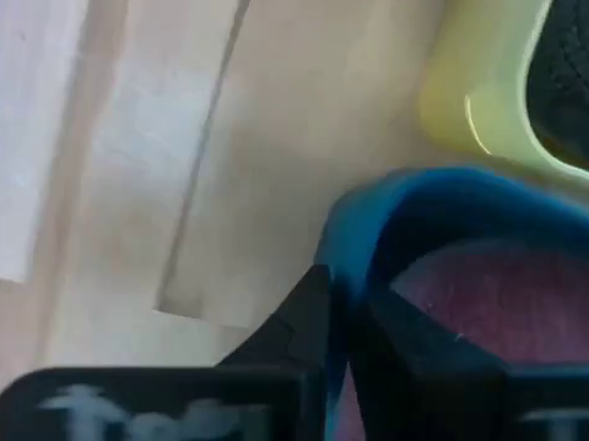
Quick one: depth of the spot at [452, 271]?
0.143 m.

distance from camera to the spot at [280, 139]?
0.144 m.

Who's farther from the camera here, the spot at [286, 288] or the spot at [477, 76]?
The spot at [286, 288].

